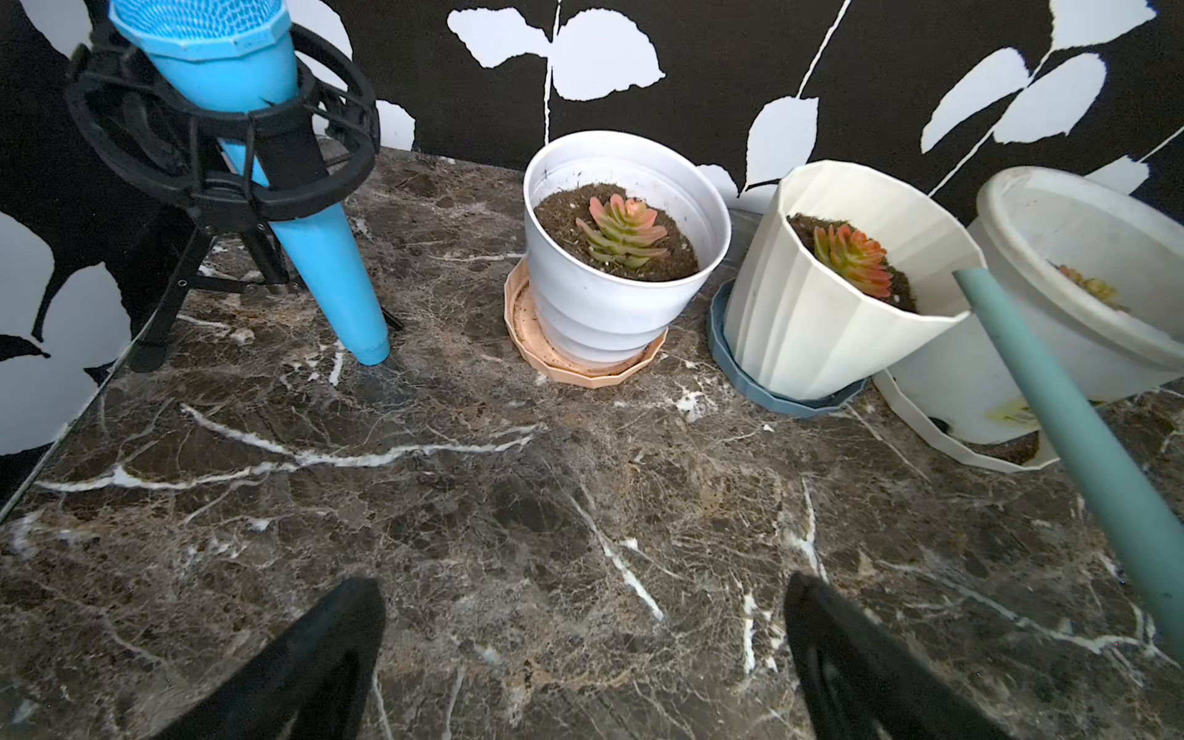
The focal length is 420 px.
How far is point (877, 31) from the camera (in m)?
0.36
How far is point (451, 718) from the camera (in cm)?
20.5
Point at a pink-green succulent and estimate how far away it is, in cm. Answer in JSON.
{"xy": [626, 235], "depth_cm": 26.9}
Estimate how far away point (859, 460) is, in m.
0.32
